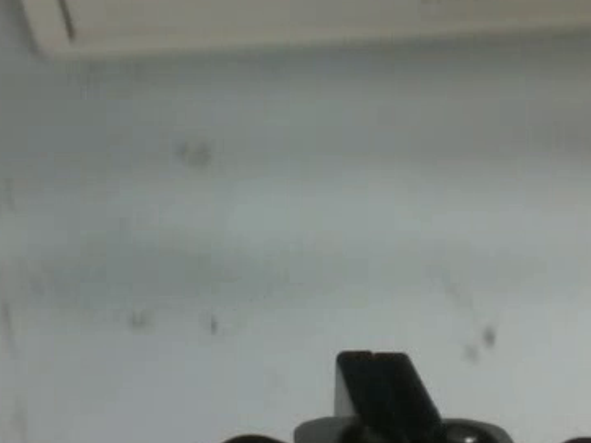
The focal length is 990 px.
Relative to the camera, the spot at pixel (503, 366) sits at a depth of 45.2cm.
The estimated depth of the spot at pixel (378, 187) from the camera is 49.3cm.
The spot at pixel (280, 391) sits 44.6cm from the camera.
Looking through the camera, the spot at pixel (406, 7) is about 49.6cm away.
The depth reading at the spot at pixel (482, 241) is 48.0cm.
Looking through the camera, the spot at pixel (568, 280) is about 47.2cm away.
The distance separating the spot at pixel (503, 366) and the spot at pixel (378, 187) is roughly 10.5cm.
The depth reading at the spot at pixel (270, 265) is 47.4cm.
